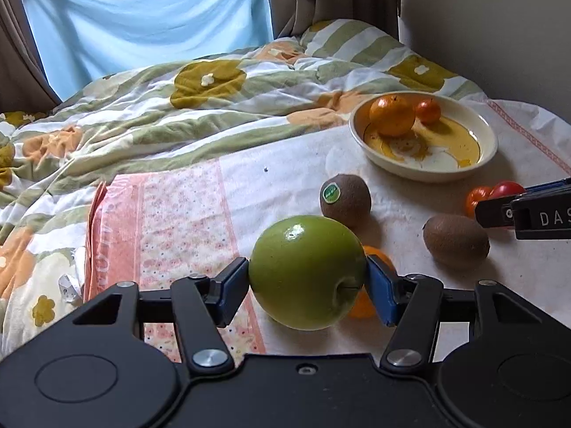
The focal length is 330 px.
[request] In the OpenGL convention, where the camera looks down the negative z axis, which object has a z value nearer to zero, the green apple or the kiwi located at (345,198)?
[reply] the green apple
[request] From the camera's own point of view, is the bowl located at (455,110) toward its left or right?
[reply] right
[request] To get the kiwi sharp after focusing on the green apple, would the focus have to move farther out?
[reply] yes
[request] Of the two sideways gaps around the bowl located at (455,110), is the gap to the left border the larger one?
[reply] yes
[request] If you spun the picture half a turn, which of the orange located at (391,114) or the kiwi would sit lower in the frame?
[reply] the orange
